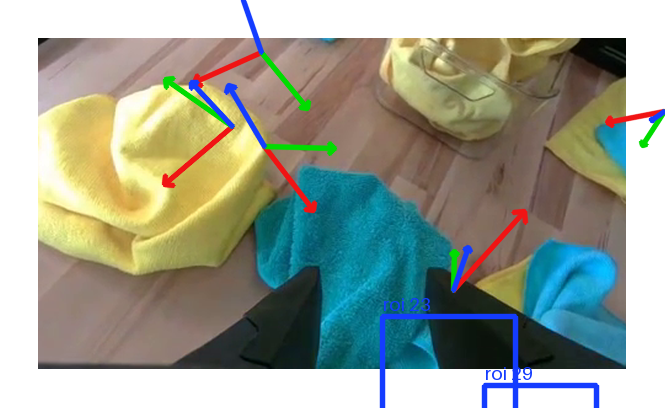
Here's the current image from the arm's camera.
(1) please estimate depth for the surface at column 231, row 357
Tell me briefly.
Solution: Approximately 2.3 inches.
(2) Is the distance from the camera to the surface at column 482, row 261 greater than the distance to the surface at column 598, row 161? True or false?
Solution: false
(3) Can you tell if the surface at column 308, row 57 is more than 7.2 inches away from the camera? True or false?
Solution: true
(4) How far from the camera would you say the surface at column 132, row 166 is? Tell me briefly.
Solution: Looks like 11.9 inches.
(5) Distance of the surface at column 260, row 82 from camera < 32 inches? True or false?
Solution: true
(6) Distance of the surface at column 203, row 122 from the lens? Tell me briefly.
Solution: I'd say 12.8 inches.
